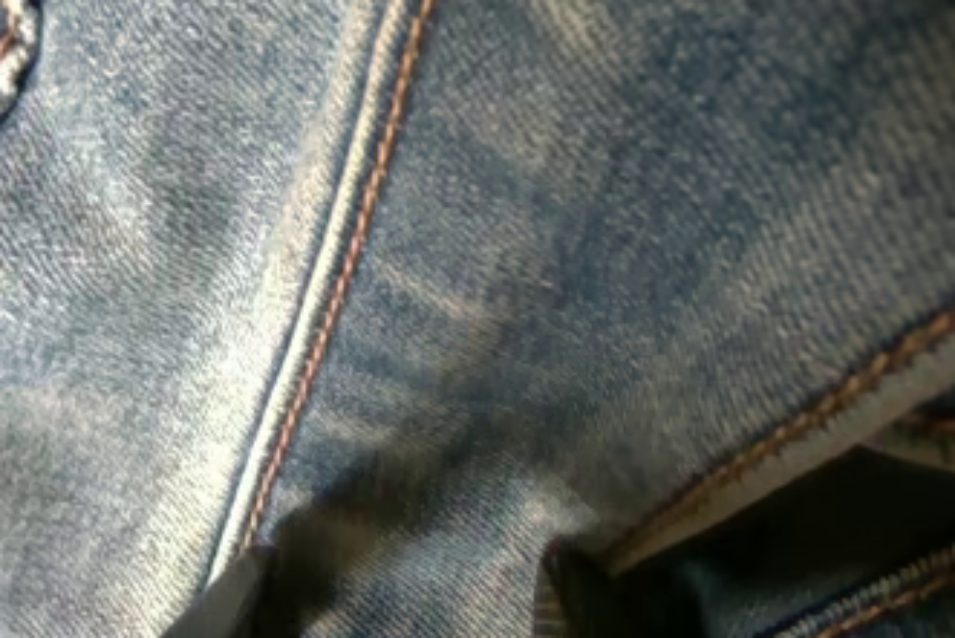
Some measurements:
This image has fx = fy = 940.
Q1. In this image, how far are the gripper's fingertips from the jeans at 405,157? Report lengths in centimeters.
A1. 4.5 cm, roughly.

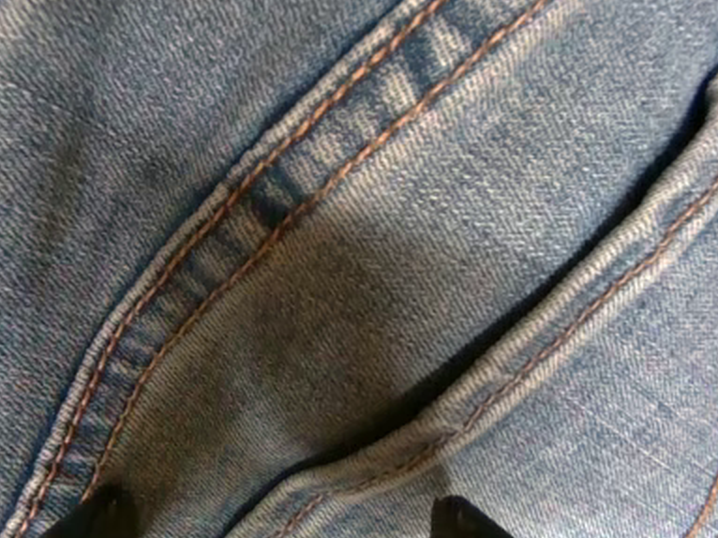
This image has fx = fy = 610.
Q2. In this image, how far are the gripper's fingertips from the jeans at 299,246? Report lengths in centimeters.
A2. 4.3 cm, roughly.

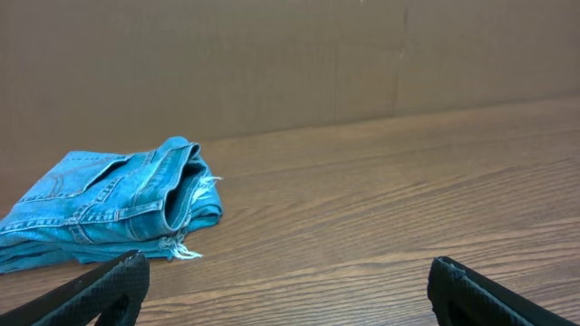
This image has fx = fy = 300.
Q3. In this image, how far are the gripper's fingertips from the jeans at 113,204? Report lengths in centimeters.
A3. 29.7 cm, roughly.

